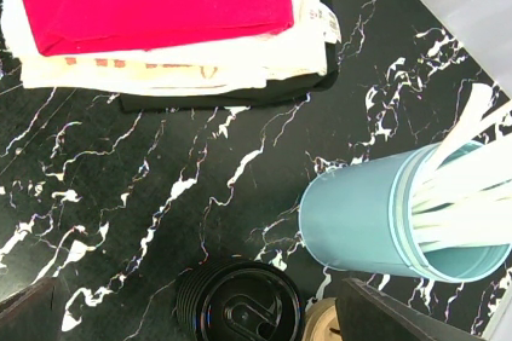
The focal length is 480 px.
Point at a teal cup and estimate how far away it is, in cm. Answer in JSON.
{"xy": [357, 207], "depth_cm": 38.8}
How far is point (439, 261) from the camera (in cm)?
39.5
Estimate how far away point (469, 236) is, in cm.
36.7
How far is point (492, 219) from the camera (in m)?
0.35
